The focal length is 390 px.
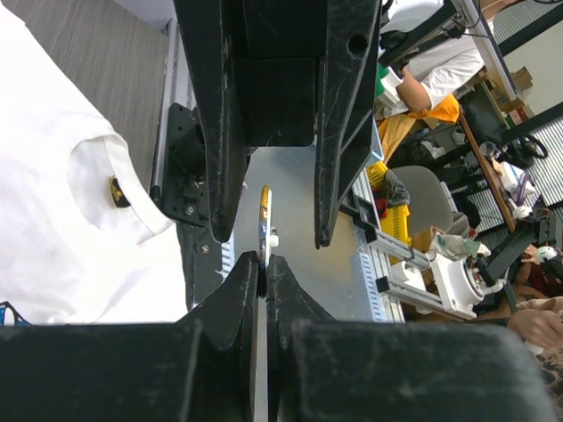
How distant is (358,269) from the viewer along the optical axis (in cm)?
78.1

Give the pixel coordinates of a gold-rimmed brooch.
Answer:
[265,230]

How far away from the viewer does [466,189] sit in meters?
3.475

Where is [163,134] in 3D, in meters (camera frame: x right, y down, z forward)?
(-0.169, -0.109, 0.544)

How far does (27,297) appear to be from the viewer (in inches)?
12.65

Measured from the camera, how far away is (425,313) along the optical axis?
3.084 ft

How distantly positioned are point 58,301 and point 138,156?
0.736 feet

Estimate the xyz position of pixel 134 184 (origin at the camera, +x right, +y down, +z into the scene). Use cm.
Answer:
(-18.2, -3.2, 46.6)

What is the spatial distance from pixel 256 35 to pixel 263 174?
509 millimetres

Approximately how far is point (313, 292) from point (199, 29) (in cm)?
53.4

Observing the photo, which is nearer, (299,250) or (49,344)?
(49,344)

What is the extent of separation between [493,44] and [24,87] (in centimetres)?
92.7

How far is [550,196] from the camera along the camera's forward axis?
3583 mm

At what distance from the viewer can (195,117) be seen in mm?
583

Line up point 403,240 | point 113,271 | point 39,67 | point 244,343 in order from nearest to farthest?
point 244,343 < point 113,271 < point 39,67 < point 403,240

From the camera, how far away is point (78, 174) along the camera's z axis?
0.419m

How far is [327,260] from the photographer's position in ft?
2.333

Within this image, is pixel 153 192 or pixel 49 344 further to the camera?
pixel 153 192
